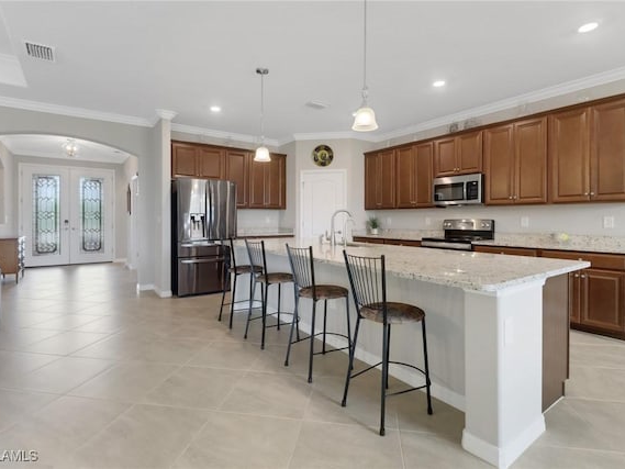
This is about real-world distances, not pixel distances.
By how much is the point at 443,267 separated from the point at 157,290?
4653 mm

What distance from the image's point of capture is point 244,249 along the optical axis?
14.6 ft

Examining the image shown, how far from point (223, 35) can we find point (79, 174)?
7.68 metres

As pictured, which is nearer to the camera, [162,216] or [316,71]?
[316,71]

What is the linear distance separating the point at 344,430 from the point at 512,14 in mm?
3163

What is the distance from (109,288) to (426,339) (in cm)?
544

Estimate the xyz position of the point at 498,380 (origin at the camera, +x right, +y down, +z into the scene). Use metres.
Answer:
(0.86, 0.67, 1.60)

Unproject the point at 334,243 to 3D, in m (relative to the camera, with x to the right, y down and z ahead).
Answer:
(0.23, 0.09, 3.58)

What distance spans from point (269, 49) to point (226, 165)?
10.0 feet

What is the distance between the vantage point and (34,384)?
246 cm

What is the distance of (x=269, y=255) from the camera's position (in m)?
4.15

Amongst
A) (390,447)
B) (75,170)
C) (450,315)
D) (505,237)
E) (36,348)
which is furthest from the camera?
(75,170)

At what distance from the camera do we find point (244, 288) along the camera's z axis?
4.51 meters

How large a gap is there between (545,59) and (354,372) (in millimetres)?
3466

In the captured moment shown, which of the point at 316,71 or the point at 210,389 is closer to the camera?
the point at 210,389

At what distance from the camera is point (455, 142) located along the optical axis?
4.88 metres

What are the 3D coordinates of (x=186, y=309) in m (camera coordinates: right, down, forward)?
(-1.63, 0.97, 4.51)

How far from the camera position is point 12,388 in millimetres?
2410

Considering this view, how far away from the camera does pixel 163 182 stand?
509 cm

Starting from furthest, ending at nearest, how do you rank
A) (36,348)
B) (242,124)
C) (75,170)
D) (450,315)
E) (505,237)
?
(75,170) → (242,124) → (505,237) → (36,348) → (450,315)

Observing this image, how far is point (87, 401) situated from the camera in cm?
224

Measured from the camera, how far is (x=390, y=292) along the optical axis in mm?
2562
